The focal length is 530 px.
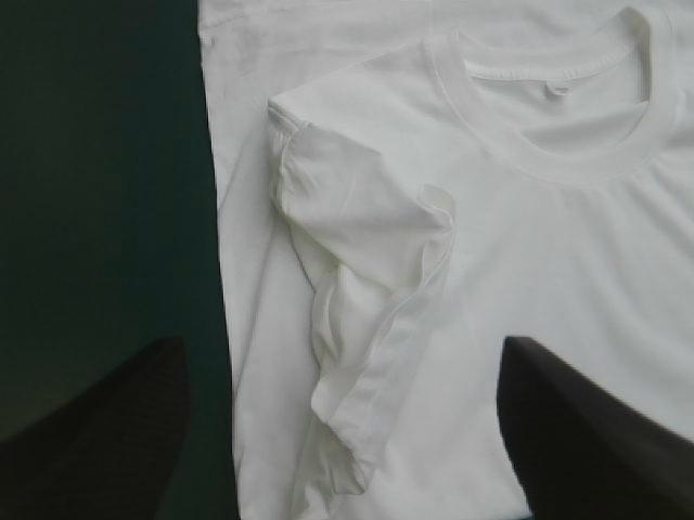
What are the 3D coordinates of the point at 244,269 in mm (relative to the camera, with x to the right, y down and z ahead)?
(-60, 22, 329)

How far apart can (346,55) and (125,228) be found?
0.185 m

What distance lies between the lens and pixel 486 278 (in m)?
0.340

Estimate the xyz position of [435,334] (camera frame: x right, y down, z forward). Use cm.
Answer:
(5.7, 6.2, 32.9)

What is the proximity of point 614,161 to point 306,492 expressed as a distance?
28.6cm

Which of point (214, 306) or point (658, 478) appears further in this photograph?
point (214, 306)

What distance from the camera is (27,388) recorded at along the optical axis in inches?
11.97

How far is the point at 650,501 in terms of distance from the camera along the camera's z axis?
0.066 meters

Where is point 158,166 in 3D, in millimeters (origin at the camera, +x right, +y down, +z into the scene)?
(-117, -43, 341)

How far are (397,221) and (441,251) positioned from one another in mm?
31

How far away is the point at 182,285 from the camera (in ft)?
1.065

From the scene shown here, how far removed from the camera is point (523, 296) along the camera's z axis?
0.339 metres

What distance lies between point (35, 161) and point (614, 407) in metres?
0.350

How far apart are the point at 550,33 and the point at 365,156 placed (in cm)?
18.9

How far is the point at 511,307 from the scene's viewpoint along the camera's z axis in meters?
0.337

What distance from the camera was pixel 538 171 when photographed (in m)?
0.359

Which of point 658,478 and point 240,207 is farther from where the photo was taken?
point 240,207

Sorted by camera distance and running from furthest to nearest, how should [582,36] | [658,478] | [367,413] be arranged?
[582,36]
[367,413]
[658,478]

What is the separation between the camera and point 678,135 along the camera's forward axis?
37.3 cm

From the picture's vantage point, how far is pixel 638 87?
0.380 m

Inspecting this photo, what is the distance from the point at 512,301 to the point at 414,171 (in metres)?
0.103

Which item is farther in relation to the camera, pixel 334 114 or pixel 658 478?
pixel 334 114

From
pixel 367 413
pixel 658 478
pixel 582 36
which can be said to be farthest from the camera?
pixel 582 36
